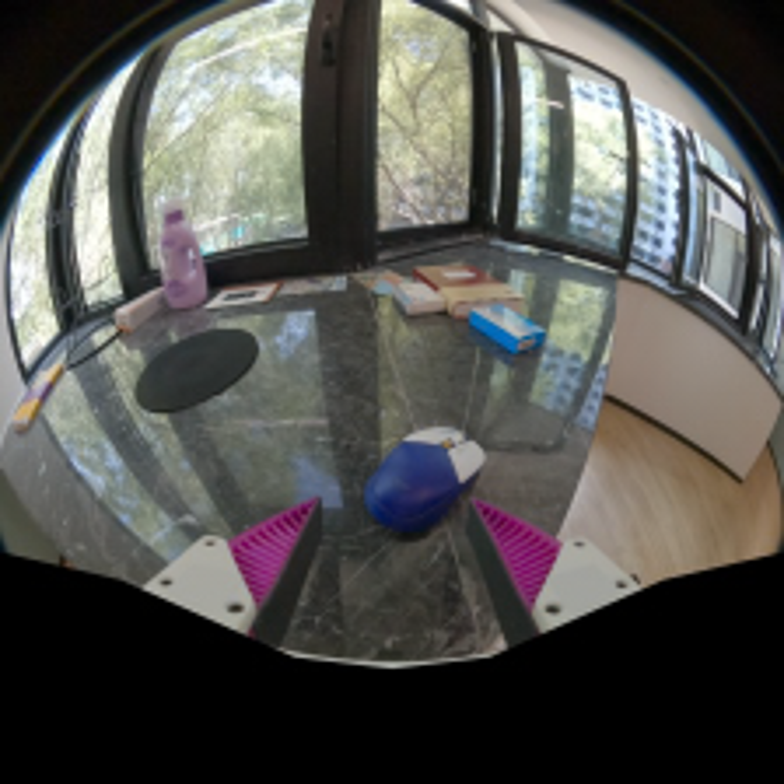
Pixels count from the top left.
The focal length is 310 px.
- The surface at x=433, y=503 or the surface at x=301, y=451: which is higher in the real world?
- The surface at x=433, y=503 is higher.
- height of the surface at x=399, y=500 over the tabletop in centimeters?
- Its height is 3.1 cm.
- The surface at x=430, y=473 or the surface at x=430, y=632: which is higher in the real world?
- The surface at x=430, y=473 is higher.
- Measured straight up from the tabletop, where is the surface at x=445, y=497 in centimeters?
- Its height is 2.8 cm.
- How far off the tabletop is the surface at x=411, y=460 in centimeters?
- Its height is 4.0 cm.
